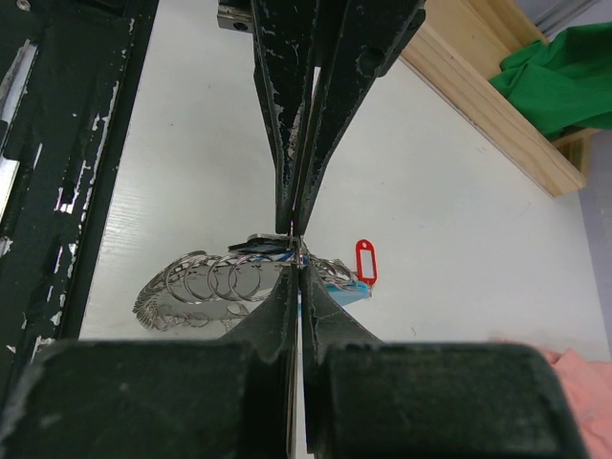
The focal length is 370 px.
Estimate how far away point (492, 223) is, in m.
0.504
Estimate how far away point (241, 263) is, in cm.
16.3
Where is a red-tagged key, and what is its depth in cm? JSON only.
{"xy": [366, 258], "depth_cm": 38.6}
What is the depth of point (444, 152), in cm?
49.4
